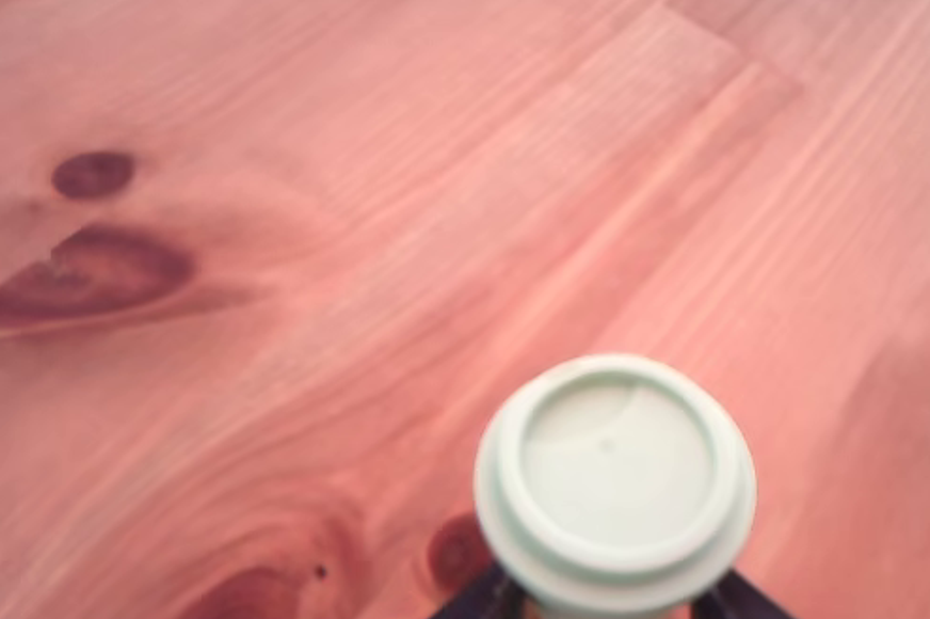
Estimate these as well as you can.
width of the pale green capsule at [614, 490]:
4 cm.
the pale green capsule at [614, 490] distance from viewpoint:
11 cm.
